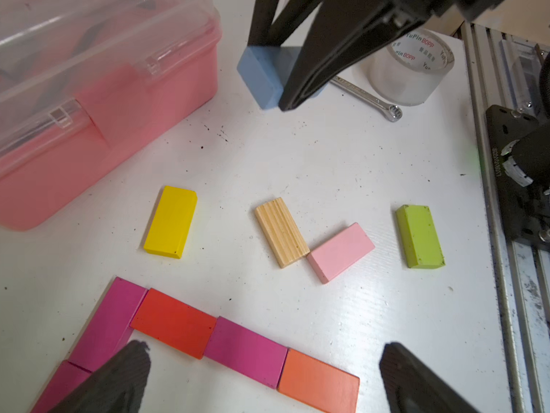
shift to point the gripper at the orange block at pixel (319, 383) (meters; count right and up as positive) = (+0.04, -0.10)
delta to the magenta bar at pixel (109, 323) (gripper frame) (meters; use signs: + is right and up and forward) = (-0.12, -0.06, +0.07)
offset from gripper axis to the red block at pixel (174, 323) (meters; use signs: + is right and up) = (-0.07, -0.07)
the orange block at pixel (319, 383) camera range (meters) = 0.18
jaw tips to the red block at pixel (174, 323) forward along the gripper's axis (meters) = 0.07
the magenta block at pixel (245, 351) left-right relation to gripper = left
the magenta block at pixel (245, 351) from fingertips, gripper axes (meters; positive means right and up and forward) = (-0.02, -0.08, +0.06)
